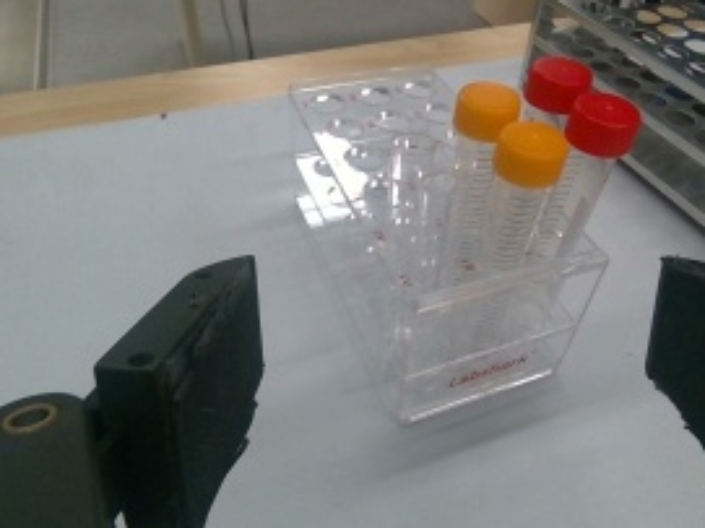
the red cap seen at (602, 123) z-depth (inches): 6.5
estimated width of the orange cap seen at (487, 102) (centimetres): 1.9
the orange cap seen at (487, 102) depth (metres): 0.177
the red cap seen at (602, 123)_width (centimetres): 2.0
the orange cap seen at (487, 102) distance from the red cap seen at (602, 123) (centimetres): 3.6
